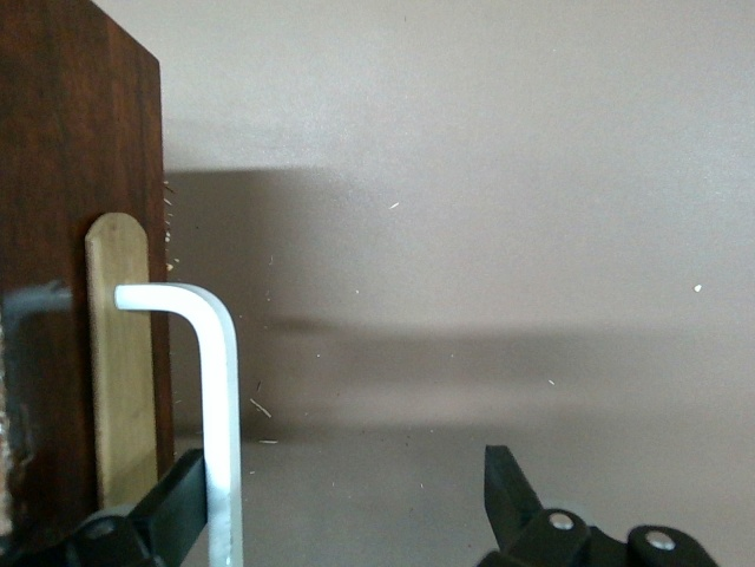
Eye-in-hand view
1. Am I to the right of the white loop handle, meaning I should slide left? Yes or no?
yes
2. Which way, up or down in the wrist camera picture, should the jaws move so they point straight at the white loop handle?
up
